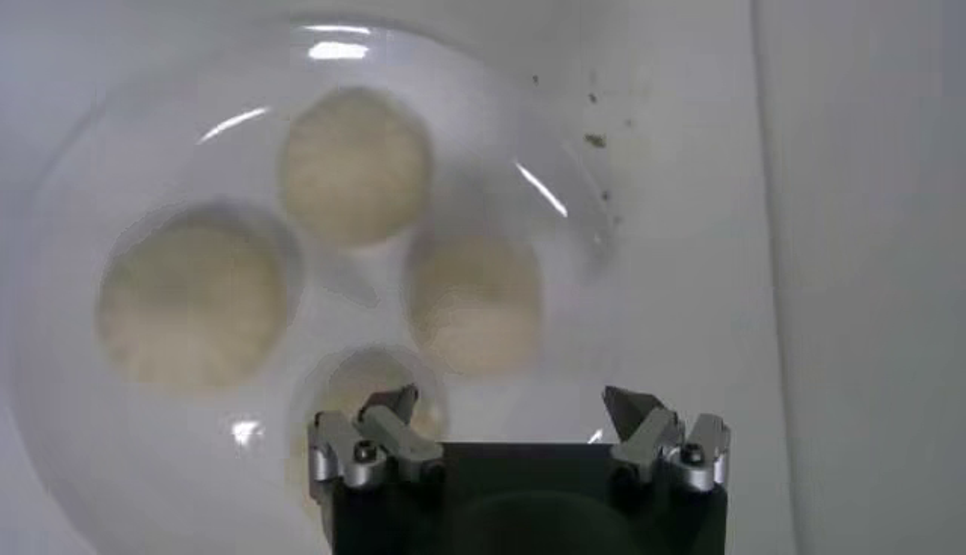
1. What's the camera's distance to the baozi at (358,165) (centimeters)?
27.7 centimeters.
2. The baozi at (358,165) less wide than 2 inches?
No.
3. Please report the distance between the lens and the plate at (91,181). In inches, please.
9.1 inches.
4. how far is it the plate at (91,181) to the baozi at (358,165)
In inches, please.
4.9 inches.
